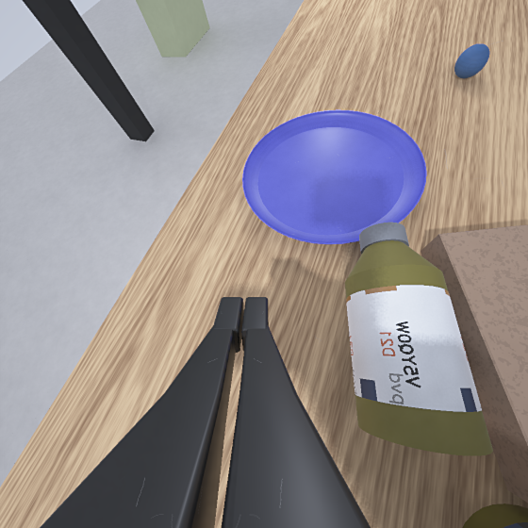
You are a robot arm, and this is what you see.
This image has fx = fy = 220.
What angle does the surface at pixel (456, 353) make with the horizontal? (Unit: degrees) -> around 33°
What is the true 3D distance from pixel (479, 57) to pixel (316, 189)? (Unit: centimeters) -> around 22.1 centimeters
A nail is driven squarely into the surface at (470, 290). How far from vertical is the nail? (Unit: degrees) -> around 1°
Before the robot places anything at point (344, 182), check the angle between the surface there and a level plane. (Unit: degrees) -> around 0°
